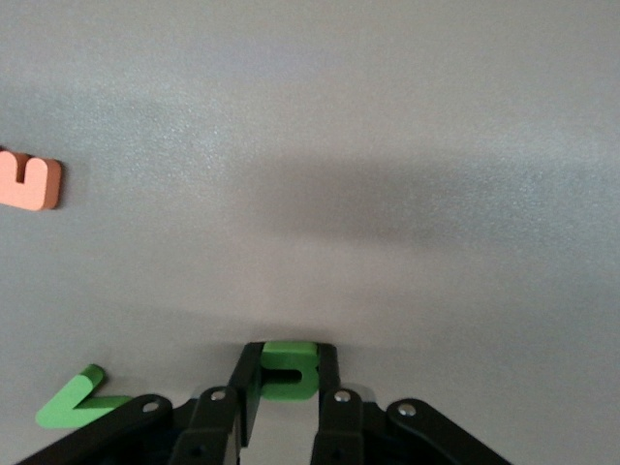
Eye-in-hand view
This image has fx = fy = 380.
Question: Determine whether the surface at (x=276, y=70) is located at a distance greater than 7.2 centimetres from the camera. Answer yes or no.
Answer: yes

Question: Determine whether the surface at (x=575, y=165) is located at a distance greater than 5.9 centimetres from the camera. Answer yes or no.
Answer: yes

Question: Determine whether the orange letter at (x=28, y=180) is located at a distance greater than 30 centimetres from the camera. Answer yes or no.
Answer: no

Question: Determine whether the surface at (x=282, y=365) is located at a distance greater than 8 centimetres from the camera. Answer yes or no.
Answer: yes

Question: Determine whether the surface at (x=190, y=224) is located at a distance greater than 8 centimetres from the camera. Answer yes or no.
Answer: yes

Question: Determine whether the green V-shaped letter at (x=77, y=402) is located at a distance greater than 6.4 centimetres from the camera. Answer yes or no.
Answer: yes

